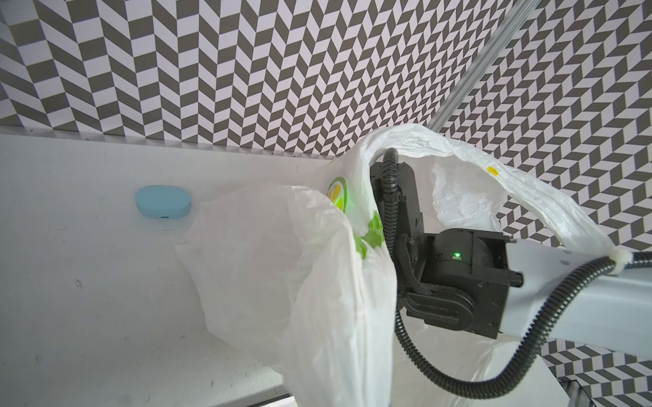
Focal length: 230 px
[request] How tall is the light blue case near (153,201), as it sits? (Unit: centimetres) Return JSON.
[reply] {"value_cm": 1.7}
